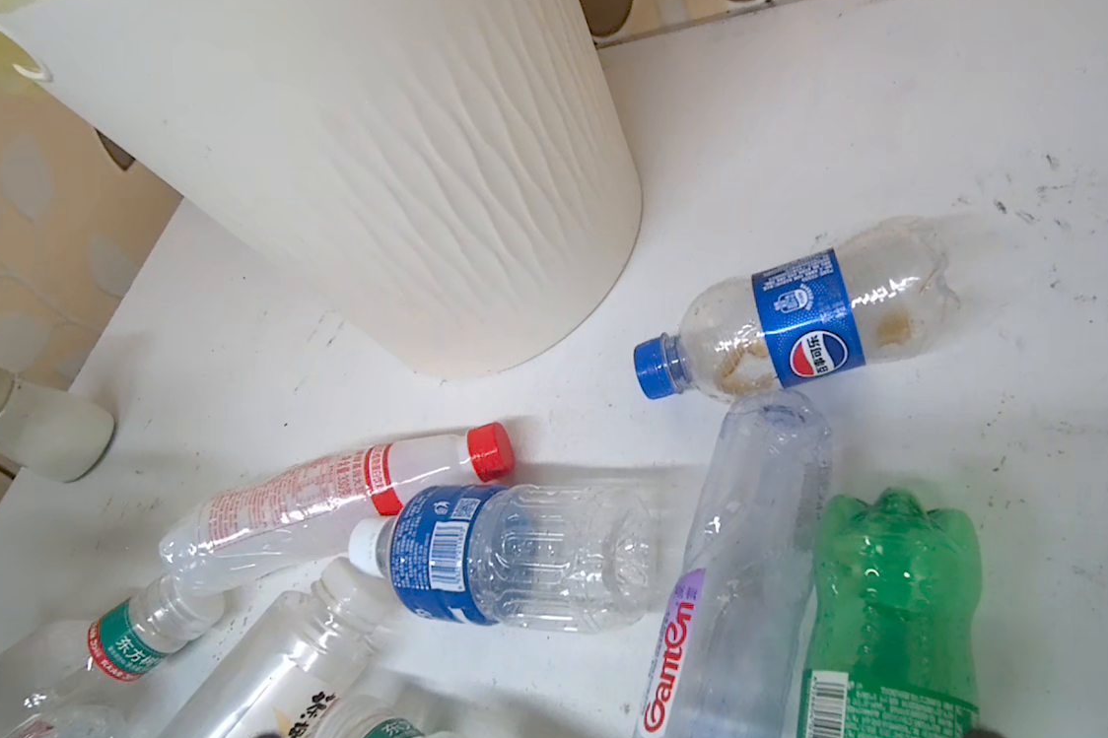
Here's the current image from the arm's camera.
Quick one: is the blue-capped Pepsi bottle at pixel [849, 305] under 10 centimeters wide?
yes
Looking at this photo, what's the depth of the blue-capped Pepsi bottle at pixel [849, 305]? Answer in cm.
30.3 centimeters
how big is the blue-capped Pepsi bottle at pixel [849, 305] lengthwise
Answer in cm.
15.1 centimeters
Give the depth of the green bottle at pixel [888, 696] relative to the camera. Answer in cm.
22.0 centimeters
